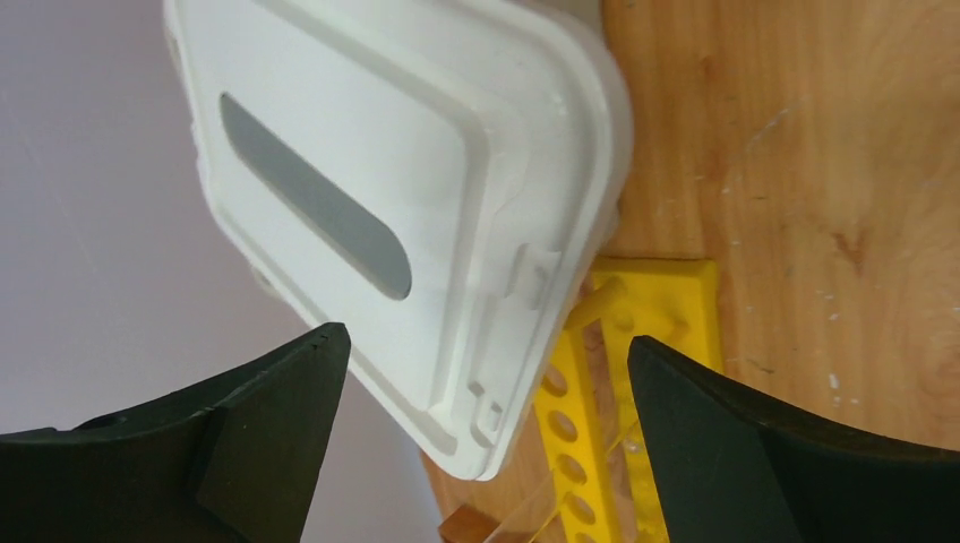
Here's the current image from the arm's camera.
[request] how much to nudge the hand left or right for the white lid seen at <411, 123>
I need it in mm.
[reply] Maybe 26 mm to the left.
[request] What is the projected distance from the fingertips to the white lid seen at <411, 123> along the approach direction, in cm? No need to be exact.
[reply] Estimated 6 cm.
